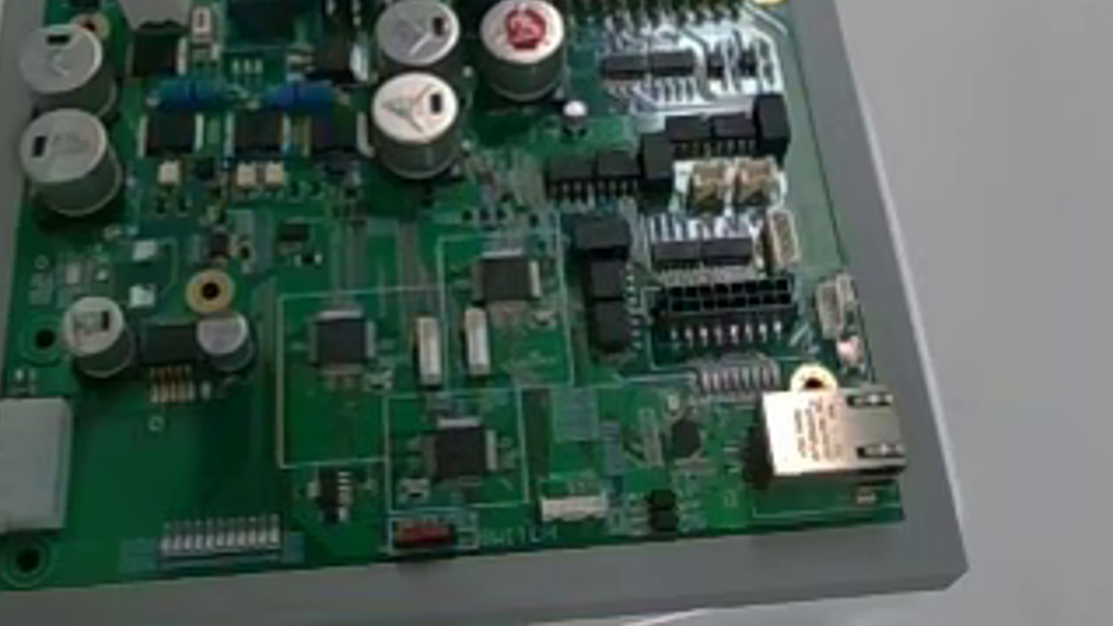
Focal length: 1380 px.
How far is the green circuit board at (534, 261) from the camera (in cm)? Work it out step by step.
Real span ~ 16.9 cm
Opposite edges: (10, 289), (842, 245)
Apparent span = sqrt((842 - 10)**2 + (289 - 245)**2) = 833 px
Depth = focal length * real span / apparent span = 1380 * 16.9 / 833 = 28.0 cm
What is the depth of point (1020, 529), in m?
0.40
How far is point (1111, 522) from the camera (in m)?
0.40
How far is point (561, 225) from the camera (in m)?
0.28
